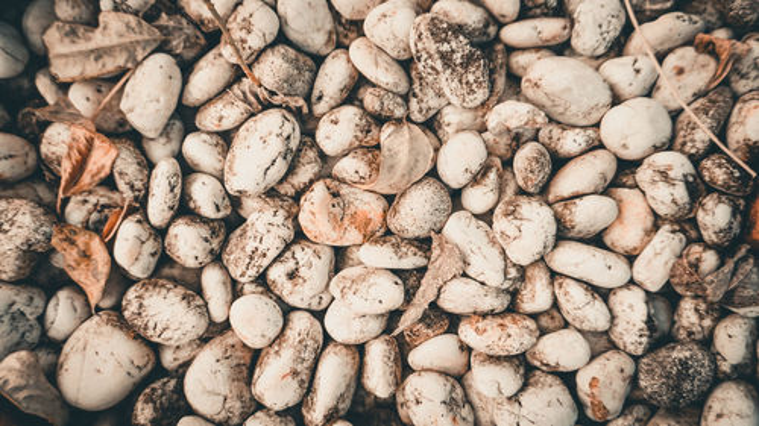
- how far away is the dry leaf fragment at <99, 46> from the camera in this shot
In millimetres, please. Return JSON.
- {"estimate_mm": 226}
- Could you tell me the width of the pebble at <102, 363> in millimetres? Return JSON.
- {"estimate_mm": 42}
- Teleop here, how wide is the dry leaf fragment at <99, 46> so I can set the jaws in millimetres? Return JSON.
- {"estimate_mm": 27}
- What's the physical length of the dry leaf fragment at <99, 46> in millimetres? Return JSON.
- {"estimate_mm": 50}
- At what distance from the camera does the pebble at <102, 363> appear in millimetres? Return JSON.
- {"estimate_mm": 220}
